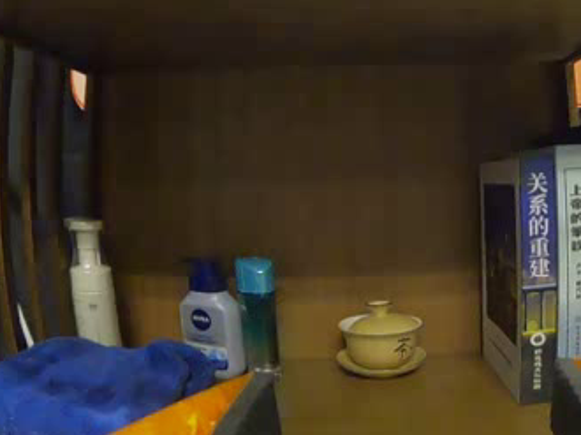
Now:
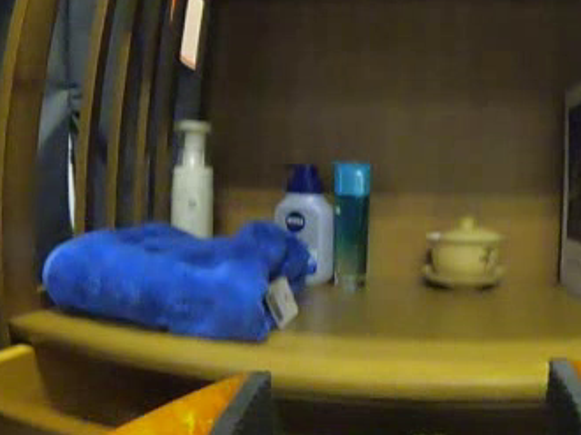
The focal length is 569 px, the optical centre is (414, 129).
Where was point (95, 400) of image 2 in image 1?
out of view
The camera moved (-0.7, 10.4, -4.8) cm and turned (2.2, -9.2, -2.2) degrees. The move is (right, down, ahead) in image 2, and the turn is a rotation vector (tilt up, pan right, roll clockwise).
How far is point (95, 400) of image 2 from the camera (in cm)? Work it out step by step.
Match in image 1: out of view, so can't triangulate
Depth: about 30.5 cm
